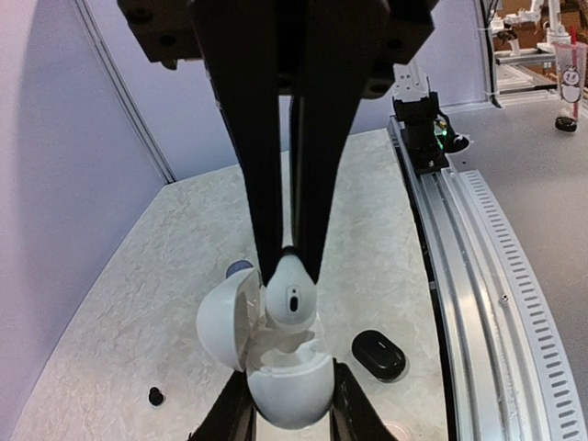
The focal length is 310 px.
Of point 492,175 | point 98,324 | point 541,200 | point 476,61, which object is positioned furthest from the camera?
point 476,61

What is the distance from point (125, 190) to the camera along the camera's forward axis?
818mm

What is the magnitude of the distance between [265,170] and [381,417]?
0.293m

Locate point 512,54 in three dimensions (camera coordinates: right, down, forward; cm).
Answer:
(85.2, -62.2, 89.0)

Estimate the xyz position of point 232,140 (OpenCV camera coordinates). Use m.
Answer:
(-0.014, -0.018, 0.070)

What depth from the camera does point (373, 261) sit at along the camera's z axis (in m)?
0.424

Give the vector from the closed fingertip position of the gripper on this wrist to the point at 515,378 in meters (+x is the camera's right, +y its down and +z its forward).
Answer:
(0.221, 0.109, 0.132)

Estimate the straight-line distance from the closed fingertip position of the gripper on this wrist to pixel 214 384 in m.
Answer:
0.314

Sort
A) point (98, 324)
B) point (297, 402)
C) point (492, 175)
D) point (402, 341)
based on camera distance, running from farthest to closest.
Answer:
point (98, 324)
point (492, 175)
point (402, 341)
point (297, 402)

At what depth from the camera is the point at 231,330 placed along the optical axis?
7.4 centimetres

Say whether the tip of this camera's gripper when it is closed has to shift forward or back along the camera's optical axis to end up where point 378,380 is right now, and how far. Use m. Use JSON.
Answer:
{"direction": "forward", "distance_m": 0.196}

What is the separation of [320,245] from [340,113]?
3.4 centimetres

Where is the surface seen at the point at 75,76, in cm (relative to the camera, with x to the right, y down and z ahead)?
(-59.9, -38.5, 66.7)

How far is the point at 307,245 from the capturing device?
0.079m

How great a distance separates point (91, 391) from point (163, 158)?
30.57 inches

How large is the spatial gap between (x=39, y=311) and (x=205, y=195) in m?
0.498

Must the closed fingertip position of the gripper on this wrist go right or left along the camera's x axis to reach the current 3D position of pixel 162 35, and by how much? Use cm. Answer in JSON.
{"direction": "left", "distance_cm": 4.1}

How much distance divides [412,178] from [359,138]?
24.3cm

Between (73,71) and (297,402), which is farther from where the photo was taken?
(73,71)

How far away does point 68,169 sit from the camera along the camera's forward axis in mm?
635

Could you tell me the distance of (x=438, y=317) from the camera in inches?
12.89

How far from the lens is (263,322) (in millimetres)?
87

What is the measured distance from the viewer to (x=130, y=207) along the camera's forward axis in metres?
0.827

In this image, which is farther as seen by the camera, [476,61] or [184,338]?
[476,61]

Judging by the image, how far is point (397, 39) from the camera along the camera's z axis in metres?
0.087

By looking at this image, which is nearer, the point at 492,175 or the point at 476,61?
the point at 492,175
